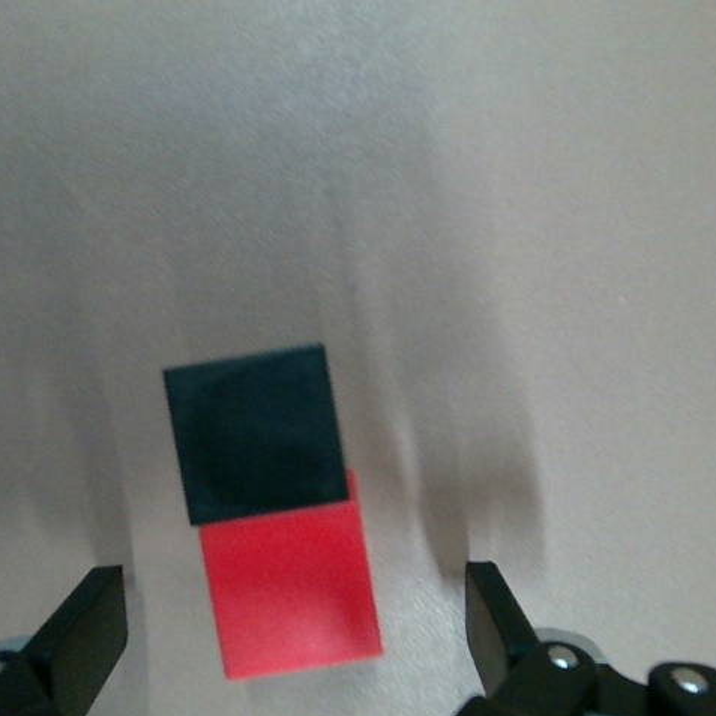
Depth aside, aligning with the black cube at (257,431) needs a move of 0.7 cm to the left and 4.8 cm up.
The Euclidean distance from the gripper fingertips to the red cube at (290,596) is 2.0 cm.
